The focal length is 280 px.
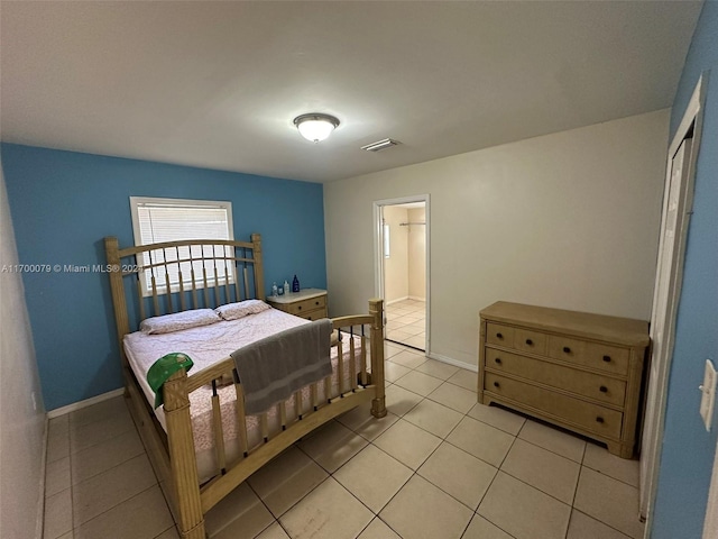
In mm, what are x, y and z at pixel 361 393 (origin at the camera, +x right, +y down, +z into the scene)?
(23, 1010, 2271)

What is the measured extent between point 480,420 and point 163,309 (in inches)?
130

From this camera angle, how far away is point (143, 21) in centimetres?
103

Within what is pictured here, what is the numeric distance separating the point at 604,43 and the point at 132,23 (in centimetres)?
192

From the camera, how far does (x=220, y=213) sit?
3420mm

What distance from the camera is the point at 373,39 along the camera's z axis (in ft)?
3.82

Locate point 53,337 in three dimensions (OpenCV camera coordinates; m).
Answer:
(-2.67, 0.59, 2.43)

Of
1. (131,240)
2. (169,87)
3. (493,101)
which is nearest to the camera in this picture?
(169,87)

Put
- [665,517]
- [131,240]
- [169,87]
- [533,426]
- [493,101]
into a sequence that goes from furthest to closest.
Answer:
1. [131,240]
2. [533,426]
3. [493,101]
4. [169,87]
5. [665,517]

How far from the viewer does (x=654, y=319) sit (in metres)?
1.76

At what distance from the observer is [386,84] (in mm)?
1515

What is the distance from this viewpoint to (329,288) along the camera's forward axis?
15.3 feet

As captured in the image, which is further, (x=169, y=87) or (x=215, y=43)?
(x=169, y=87)

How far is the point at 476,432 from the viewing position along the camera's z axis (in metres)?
2.15

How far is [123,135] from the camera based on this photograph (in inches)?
83.4

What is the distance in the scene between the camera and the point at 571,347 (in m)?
2.03

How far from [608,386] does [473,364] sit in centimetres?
126

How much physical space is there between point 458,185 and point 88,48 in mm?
2811

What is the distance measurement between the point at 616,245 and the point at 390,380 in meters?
2.29

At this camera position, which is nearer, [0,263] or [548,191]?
[0,263]

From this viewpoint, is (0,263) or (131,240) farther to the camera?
(131,240)

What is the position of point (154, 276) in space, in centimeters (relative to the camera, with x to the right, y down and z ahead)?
(-211, 8, 288)

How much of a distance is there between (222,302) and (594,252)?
3779 millimetres
